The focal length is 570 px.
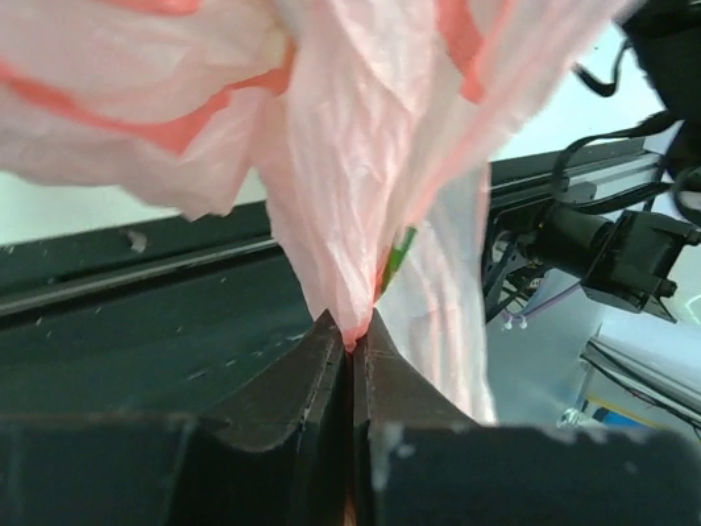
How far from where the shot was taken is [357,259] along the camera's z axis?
114 mm

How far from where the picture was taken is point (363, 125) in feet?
0.348

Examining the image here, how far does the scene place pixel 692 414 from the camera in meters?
0.762

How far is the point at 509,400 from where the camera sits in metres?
0.704

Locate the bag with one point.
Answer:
(345, 124)

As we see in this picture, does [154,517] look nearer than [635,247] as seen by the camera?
Yes

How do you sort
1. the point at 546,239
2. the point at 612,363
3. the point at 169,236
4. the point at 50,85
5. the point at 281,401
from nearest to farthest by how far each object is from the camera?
1. the point at 281,401
2. the point at 50,85
3. the point at 169,236
4. the point at 546,239
5. the point at 612,363

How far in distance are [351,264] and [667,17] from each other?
0.475ft

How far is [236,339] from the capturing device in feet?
1.128

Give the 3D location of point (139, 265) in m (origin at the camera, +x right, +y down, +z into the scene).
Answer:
(-0.105, 0.001, 0.288)

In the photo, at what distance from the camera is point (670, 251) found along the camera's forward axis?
452 mm

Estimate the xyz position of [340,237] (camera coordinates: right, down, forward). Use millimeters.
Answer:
(-2, -5, 114)

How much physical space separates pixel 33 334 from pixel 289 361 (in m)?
0.205

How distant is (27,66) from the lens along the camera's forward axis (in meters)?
0.188

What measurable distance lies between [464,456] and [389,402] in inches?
2.05

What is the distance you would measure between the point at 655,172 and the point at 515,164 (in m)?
0.372

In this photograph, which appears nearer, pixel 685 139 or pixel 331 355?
pixel 331 355

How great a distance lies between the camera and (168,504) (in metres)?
0.035
